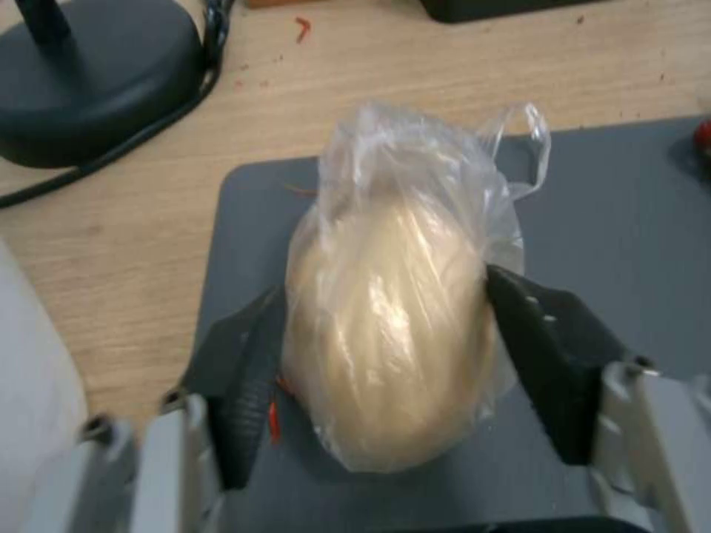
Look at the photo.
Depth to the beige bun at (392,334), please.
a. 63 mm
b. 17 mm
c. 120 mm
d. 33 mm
c
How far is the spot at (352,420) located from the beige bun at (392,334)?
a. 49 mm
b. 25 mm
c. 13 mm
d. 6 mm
b
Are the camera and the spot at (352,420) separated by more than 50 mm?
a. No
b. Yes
b
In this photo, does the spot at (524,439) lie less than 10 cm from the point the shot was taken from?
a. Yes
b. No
b
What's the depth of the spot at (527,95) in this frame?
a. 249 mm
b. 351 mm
a
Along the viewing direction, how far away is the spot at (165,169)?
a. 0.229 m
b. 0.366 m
a
